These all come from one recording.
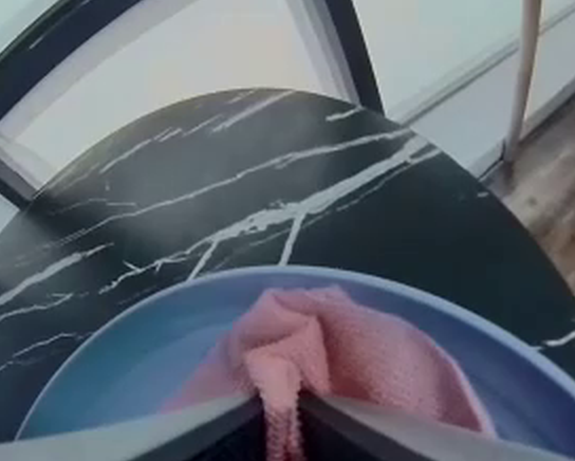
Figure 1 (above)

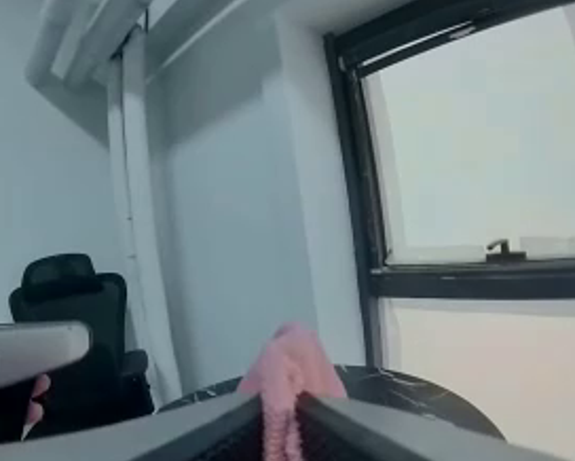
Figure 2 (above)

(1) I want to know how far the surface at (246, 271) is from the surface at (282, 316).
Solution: 0.200 meters
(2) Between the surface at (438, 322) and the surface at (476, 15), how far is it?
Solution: 0.956 meters
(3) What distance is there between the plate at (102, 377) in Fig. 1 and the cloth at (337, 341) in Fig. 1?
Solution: 0.144 meters
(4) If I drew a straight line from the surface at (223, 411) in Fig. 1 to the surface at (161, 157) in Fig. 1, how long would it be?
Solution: 0.265 meters
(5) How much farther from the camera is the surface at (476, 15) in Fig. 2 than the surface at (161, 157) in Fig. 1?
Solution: 0.439 meters
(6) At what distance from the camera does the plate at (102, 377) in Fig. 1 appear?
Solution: 0.162 meters
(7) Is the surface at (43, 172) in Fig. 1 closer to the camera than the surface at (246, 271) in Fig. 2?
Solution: Yes
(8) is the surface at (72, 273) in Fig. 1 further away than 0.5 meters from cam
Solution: No
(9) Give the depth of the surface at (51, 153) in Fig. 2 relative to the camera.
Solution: 1.260 meters
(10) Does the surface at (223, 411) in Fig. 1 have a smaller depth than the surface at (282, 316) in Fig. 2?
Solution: Yes
